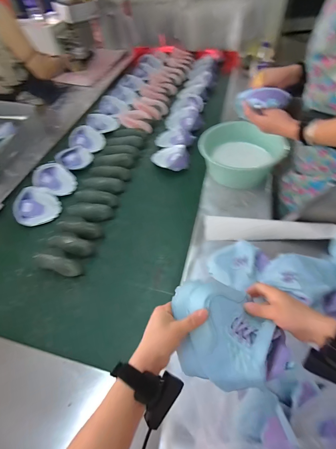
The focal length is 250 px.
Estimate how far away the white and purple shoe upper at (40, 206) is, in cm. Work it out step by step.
Edge pixels: (12, 207), (62, 207)
Physical size: about 19.6 cm
Size in the image = 62 - 12 = 50 px
Depth = focal length * physical size / size in the image = 250 * 19.6 / 50 = 98.0 cm
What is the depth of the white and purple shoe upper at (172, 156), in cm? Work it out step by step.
Edge pixels: (150, 158), (189, 158)
Physical size: about 16.9 cm
Size in the image = 189 - 150 = 39 px
Depth = focal length * physical size / size in the image = 250 * 16.9 / 39 = 108.3 cm
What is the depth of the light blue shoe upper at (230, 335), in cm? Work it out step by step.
Edge pixels: (223, 284), (223, 390)
Physical size: about 16.4 cm
Size in the image = 390 - 284 = 106 px
Depth = focal length * physical size / size in the image = 250 * 16.4 / 106 = 38.7 cm
